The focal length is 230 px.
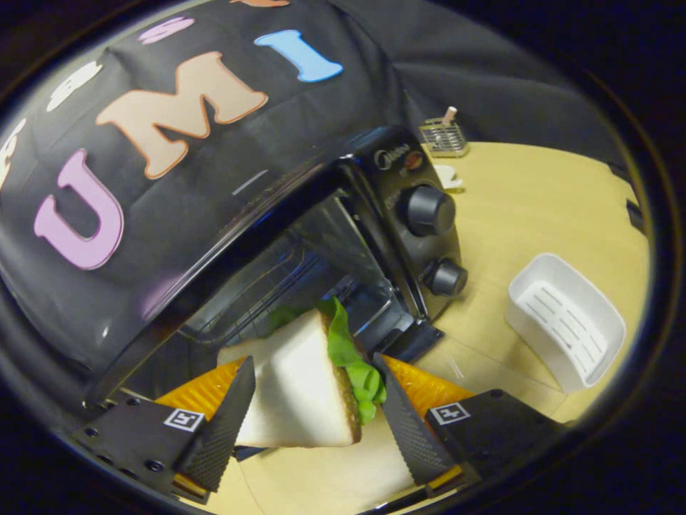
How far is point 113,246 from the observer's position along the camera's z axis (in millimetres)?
368

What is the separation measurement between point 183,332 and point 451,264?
1.160ft

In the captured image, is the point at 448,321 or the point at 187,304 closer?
the point at 187,304

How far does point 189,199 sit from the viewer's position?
448mm

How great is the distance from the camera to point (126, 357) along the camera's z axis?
2.75 inches

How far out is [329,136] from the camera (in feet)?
1.854

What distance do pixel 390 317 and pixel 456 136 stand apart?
1.587 feet

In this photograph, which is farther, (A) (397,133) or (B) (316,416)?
(A) (397,133)

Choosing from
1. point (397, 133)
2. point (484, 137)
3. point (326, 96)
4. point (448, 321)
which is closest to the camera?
point (397, 133)

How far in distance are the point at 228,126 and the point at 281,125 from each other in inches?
5.26

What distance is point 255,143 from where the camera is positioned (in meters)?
0.478

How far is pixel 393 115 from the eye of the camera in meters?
0.646

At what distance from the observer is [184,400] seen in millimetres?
66

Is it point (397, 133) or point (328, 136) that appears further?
point (328, 136)

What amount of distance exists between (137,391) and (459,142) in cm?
69.8

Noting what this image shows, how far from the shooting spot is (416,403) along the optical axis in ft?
0.261

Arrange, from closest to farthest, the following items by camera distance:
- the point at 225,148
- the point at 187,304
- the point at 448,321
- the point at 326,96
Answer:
the point at 187,304, the point at 448,321, the point at 225,148, the point at 326,96

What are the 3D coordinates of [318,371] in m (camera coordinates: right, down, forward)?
(-0.012, 0.072, 0.114)

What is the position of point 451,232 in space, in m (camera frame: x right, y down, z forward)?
(0.084, -0.023, 0.167)

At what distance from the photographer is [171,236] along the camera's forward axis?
1.489 ft

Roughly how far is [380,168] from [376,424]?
0.758 feet

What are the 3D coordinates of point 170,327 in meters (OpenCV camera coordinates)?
(-0.080, 0.037, 0.084)

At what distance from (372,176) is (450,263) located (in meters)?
0.104
